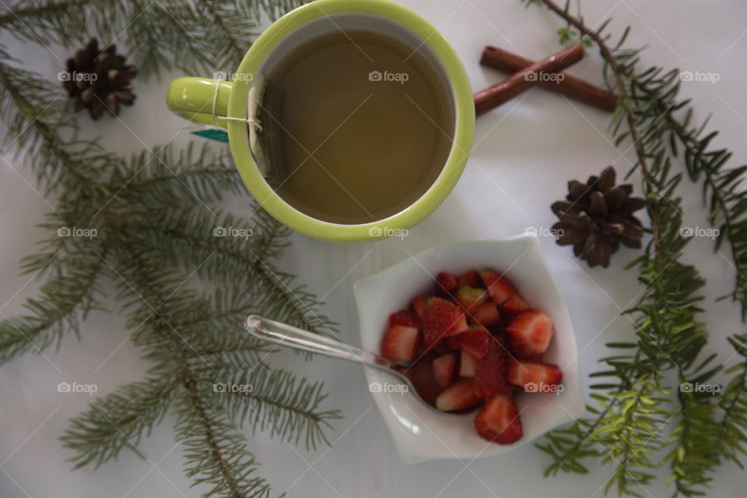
What's the z-distance of the cinnamon stick located at (x=558, y=85) from the camera, in cm? No need to be exact. -> 41
Pick the farther one: the surface at (x=666, y=131) or the surface at (x=408, y=43). -> surface at (x=666, y=131)
Depth of the pine cone located at (x=598, y=218) from the viewer, in cm? No need to be exact. -> 40
dist the cinnamon stick located at (x=558, y=85) to the white square bowl located at (x=461, y=429), in cm? No need to be exact. -> 19
Depth to the white square bowl, please. In cm, please. No need to be exact. -> 38
how far away is the surface at (x=521, y=313) from the camera in this shot
In cm, please. No need to be exact. -> 38
